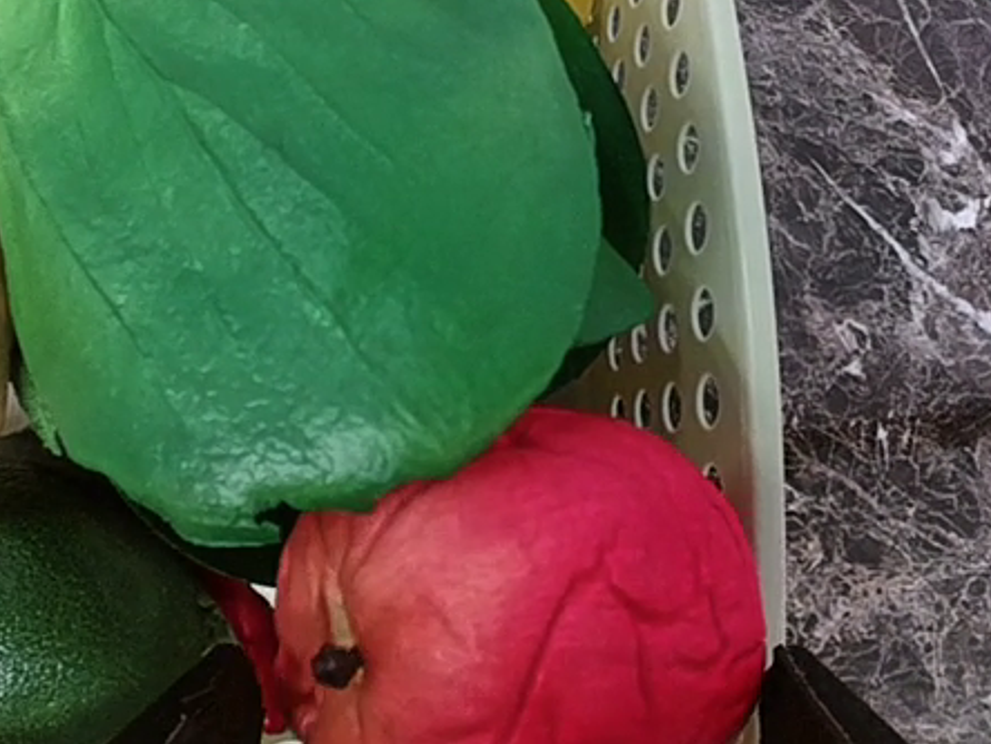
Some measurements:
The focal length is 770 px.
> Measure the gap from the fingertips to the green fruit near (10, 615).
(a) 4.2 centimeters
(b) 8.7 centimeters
(b)
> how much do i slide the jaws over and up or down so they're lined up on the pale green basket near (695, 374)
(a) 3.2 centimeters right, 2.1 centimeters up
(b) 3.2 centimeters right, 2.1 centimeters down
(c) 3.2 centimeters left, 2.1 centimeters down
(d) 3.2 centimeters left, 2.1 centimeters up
(a)
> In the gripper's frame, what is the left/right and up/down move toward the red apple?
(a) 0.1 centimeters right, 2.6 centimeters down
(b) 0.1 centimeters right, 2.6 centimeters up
(b)
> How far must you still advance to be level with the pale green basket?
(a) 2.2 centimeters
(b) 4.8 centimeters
(b)
